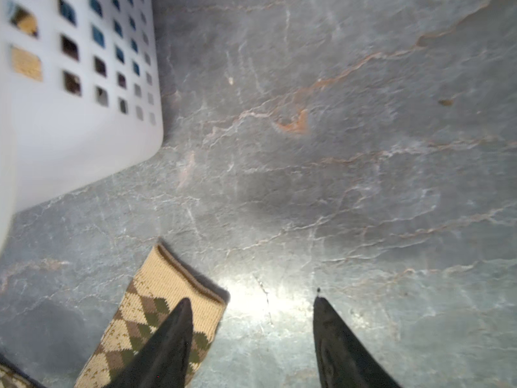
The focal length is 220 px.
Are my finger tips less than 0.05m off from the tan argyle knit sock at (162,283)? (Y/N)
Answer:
N
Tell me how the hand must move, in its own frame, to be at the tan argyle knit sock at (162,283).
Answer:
0.067m left, 0.043m down, 0.052m forward
